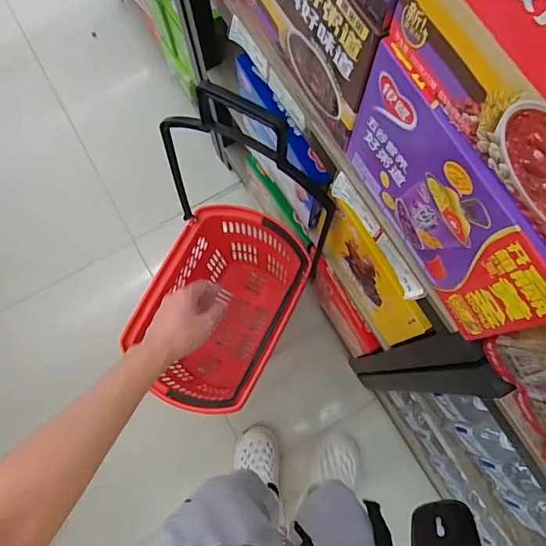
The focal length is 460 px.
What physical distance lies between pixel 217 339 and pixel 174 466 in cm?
52.3

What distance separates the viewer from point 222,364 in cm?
142.6

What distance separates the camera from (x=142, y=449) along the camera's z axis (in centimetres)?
161.7

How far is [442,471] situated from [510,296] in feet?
2.757

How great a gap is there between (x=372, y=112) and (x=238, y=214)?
2.385 feet

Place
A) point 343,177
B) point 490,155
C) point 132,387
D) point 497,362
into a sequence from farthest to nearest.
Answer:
1. point 343,177
2. point 497,362
3. point 132,387
4. point 490,155

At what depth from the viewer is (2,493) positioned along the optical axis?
0.345m

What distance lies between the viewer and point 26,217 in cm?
172.6

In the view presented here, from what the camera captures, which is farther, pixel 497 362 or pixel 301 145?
pixel 301 145

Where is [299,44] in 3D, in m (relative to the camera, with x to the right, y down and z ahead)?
(0.033, -0.285, 0.571)

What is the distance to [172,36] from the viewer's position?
1.313 m

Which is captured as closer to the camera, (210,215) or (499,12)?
(499,12)

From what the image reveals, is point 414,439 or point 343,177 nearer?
point 343,177

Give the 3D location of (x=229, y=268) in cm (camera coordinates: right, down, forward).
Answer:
(-13.5, -1.3, 142.5)

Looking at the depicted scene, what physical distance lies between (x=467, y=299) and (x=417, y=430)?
763mm

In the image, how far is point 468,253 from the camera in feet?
1.432

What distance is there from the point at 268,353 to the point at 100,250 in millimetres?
944

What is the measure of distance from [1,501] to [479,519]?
106.5 centimetres

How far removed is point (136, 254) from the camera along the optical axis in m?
1.722

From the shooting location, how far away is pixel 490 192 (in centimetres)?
36.5

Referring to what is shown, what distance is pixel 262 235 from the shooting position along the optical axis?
1.271 m

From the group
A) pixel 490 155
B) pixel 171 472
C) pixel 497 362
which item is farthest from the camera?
pixel 171 472

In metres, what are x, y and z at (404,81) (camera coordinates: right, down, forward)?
(0.114, -0.166, 0.397)
